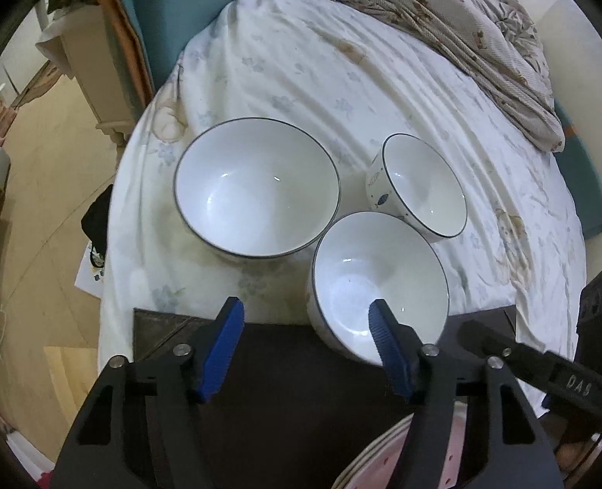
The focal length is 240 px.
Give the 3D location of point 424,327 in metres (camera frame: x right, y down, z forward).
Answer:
(0.093, 0.063, 0.156)

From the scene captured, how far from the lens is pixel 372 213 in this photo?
17.2cm

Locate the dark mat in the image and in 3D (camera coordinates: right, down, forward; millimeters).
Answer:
[273, 381], at (-22, 106, 163)

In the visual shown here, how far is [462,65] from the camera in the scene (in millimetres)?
451

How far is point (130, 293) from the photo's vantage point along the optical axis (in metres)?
0.151

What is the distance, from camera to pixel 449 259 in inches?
9.50

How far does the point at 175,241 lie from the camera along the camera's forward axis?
0.563 feet

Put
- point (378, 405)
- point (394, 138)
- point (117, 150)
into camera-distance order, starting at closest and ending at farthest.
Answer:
1. point (378, 405)
2. point (394, 138)
3. point (117, 150)

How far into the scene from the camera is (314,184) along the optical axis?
181 millimetres

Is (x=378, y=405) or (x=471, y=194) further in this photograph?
(x=471, y=194)

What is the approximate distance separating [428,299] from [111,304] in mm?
258

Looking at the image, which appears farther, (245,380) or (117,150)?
(117,150)

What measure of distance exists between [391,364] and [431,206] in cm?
22.0

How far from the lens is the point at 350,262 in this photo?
0.192 m

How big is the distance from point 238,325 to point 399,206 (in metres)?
0.143

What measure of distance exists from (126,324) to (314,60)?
1.229 ft

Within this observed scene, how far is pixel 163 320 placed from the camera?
0.154 meters

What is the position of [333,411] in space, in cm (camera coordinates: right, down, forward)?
(2.7, 14.2, 16.6)
